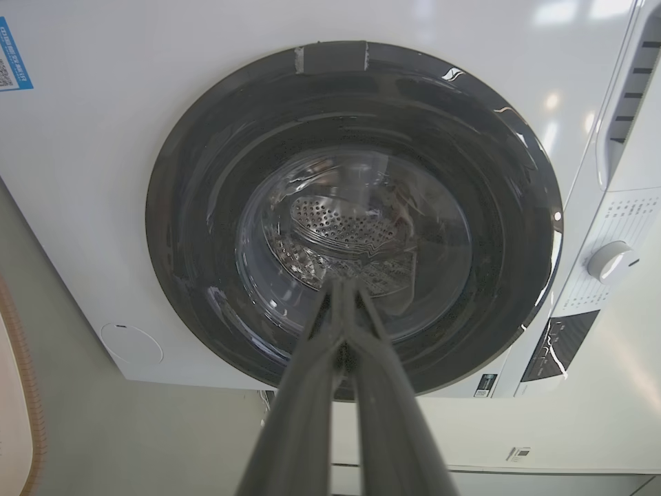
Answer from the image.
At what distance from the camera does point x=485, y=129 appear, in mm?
Roughly 294 millimetres from the viewpoint.
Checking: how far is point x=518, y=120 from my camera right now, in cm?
Around 28.4 centimetres.
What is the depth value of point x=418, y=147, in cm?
Close to 32.5 centimetres.
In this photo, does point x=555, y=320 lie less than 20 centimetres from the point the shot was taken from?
nope
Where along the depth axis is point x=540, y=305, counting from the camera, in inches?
Estimated at 15.1 inches.
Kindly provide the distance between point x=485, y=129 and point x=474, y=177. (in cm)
Roughly 5.0 centimetres in a straight line.
